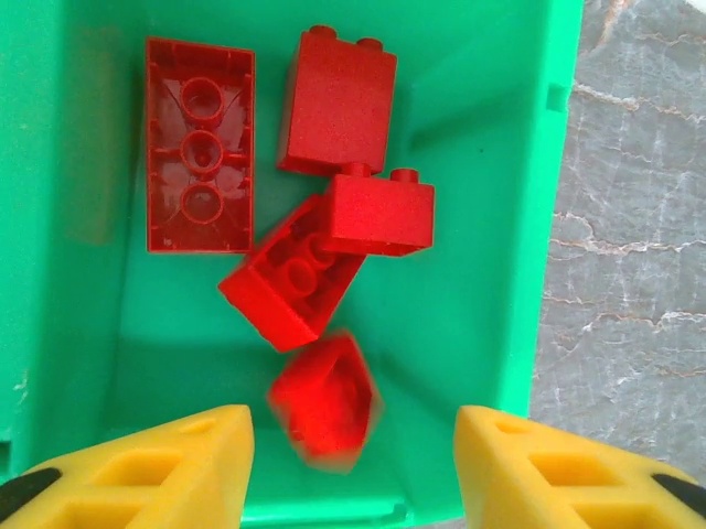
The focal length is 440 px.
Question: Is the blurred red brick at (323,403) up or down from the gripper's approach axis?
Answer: down

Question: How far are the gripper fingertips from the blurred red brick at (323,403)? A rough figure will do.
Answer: approx. 4 centimetres

